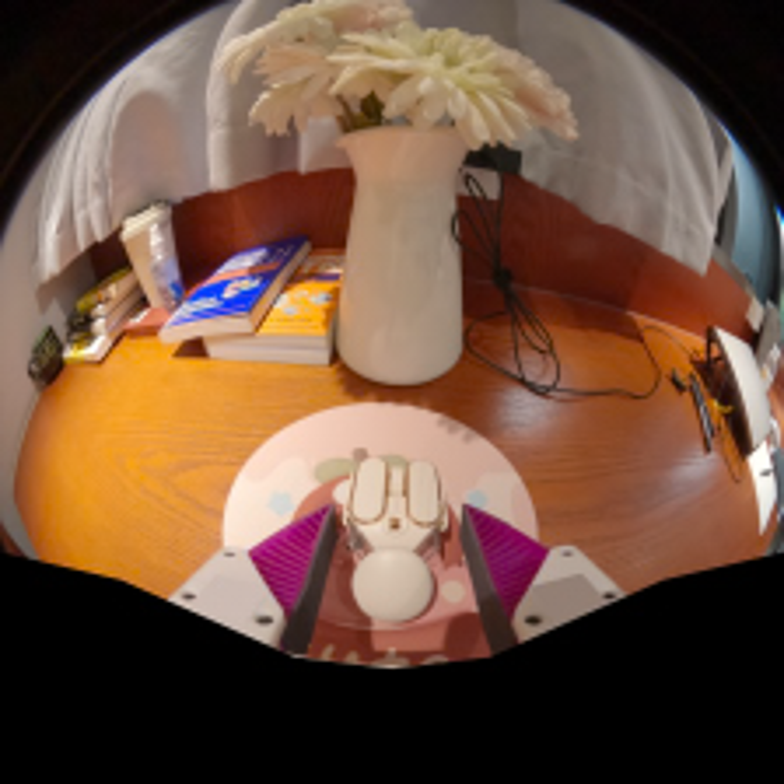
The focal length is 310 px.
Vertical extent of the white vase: 21.3 cm
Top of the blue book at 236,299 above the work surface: 6.3 cm
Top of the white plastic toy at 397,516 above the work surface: 4.2 cm
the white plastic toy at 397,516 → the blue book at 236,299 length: 27.0 cm
